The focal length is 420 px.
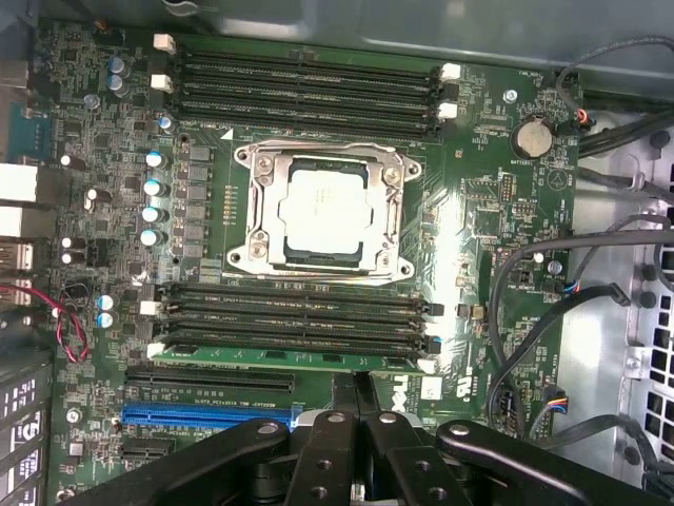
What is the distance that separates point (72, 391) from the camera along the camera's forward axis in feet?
0.74

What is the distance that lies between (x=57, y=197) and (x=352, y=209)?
15.4 centimetres

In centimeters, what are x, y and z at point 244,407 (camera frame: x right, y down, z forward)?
(-5.1, 8.4, 23.3)

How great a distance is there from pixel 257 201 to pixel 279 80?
2.62 inches

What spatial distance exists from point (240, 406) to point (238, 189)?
0.398ft

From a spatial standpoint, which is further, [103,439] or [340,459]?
[103,439]

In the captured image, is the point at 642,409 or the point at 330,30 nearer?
the point at 330,30

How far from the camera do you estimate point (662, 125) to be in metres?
0.25

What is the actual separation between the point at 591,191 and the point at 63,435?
1.119 feet

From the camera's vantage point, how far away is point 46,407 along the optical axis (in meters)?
0.22

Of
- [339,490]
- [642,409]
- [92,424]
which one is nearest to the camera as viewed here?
[339,490]

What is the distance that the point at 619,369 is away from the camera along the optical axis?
0.856 feet

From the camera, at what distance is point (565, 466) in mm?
86

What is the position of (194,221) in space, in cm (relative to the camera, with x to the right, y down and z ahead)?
(-7.7, -1.9, 22.4)

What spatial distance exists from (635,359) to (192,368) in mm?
271

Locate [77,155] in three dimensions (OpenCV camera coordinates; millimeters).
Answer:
(-140, -55, 222)

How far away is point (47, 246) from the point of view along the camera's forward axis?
0.22 metres

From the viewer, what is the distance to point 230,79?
222 millimetres

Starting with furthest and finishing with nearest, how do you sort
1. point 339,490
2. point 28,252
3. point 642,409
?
1. point 642,409
2. point 28,252
3. point 339,490

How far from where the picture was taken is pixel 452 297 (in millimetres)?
237

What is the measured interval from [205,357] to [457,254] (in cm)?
14.6

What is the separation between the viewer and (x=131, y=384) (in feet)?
0.72
